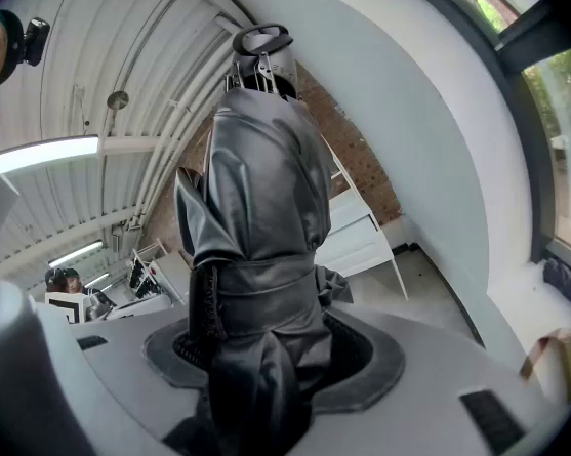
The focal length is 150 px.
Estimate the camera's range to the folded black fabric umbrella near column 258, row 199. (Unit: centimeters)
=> It's about 7.6 cm away.
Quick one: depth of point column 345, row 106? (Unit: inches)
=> Its depth is about 40.5 in.
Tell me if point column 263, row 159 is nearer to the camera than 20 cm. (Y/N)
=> Y
